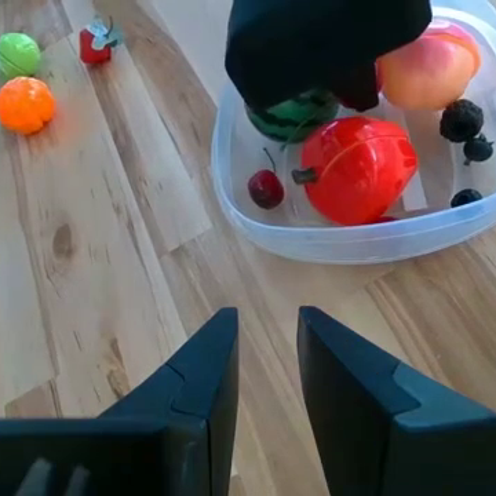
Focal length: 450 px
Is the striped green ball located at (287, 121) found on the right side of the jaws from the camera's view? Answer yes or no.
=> Yes.
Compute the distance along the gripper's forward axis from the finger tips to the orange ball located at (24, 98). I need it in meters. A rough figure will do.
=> 0.34 meters in the pointing direction.
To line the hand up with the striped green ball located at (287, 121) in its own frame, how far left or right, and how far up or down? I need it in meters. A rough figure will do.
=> Move 0.03 meters right and 0.03 meters up.
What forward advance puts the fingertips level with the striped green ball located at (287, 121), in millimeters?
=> Around 198 millimeters forward.
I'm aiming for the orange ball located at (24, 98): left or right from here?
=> Left.
